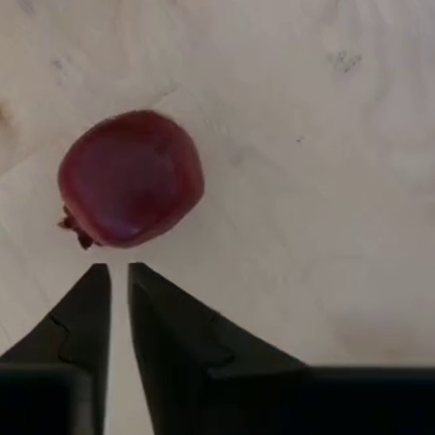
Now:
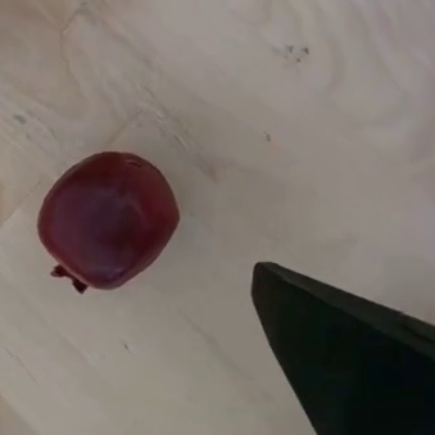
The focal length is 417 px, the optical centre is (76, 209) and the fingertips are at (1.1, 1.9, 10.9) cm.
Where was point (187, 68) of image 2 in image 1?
[240, 51]
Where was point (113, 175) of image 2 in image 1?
[153, 132]
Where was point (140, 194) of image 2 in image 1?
[175, 158]
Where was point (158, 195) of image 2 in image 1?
[191, 163]
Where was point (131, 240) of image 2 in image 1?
[153, 203]
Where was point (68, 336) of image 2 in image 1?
[54, 296]
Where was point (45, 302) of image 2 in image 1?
[38, 256]
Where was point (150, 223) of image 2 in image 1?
[177, 189]
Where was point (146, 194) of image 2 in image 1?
[180, 159]
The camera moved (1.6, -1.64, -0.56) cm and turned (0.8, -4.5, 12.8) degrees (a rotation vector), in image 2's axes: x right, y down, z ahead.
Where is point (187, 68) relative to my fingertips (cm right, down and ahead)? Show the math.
Same point in image 1: (240, 51)
Lens distortion: small
With the camera's turn undone = (240, 51) rotated by (-0.8, 4.5, -12.8) degrees = (238, 16)
Shift in y = 16 - 68 = -52 px
Pixels from centre = 16 - 209 = -193 px
Depth = (focal length × move down - pixels from centre × move ahead) / shift = (417 × (-1.64) - (-193) × (-0.56)) / (-52) = (-683.88 - 108.08) / (-52) = -791.96 / (-52) = 15.2 cm
Right of the camera = (x - centre x) × depth / focal length = (187 - 76) × 15.2 / 417 = 4.0 cm
Down from the camera = (y - centre y) × depth / focal length = (68 - 209) × 15.2 / 417 = -5.1 cm
From the fingertips = (right, down, depth) - fingertips = (4.0, -5.1, 15.2) - (1.1, 1.9, 10.9) = (2.9, -7.0, 4.3) cm
Between the fingers? no
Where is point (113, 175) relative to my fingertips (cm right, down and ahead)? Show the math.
Same point in image 1: (153, 132)
Lens distortion: small
With the camera's turn undone = (153, 132) rotated by (-0.8, 4.5, -12.8) degrees = (168, 118)
Shift in y = 118 - 175 = -57 px
Pixels from centre = 118 - 209 = -91 px
Depth = (focal length × move down - pixels from centre × move ahead) / shift = (417 × (-1.64) - (-91) × (-0.56)) / (-57) = (-683.88 - 50.96) / (-57) = -734.84 / (-57) = 12.9 cm
Right of the camera = (x - centre x) × depth / focal length = (113 - 76) × 12.9 / 417 = 1.1 cm
Down from the camera = (y - centre y) × depth / focal length = (175 - 209) × 12.9 / 417 = -1.1 cm
From the fingertips = (right, down, depth) - fingertips = (1.1, -1.1, 12.9) - (1.1, 1.9, 10.9) = (0.0, -3.0, 2.0) cm
Between the fingers? no
